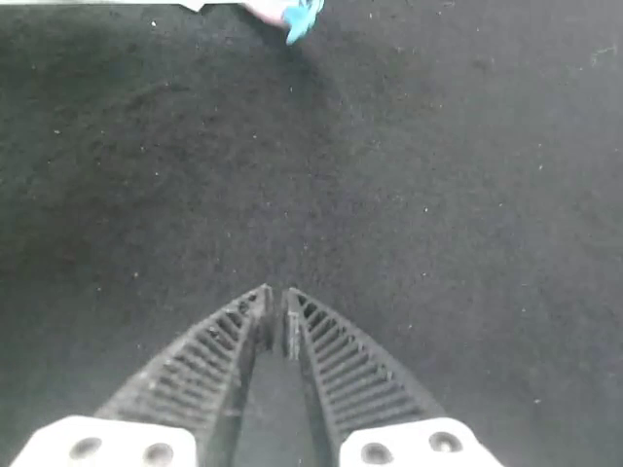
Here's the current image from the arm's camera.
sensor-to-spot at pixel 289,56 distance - 8.8 inches
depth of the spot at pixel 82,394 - 6.4 inches
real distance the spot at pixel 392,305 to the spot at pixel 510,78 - 5.8 inches
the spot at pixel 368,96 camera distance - 8.8 inches
